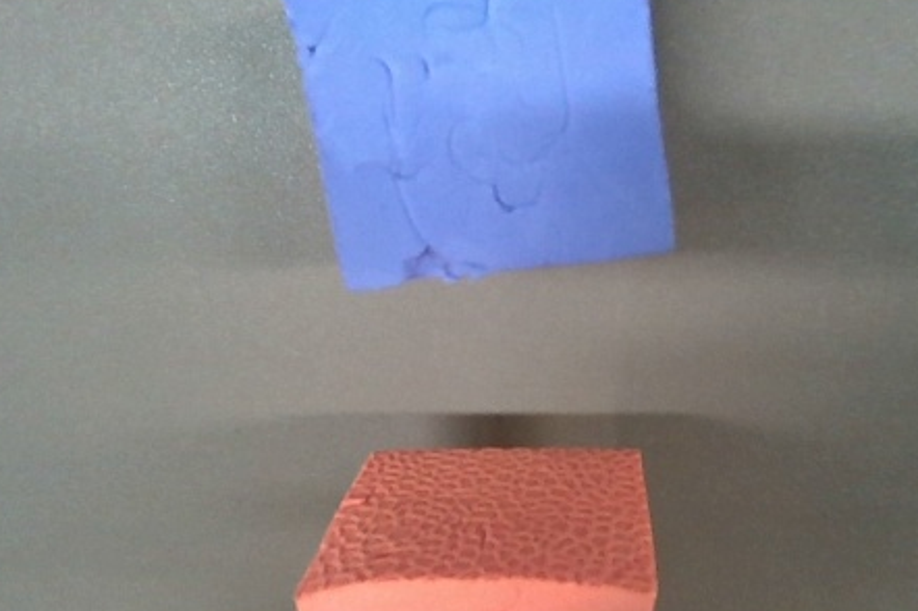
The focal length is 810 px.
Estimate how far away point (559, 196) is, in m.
0.143
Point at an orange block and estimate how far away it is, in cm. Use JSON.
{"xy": [480, 585], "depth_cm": 13.0}
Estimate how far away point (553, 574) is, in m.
0.131
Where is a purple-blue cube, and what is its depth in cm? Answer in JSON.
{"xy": [476, 55], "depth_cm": 13.7}
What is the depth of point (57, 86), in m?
0.198
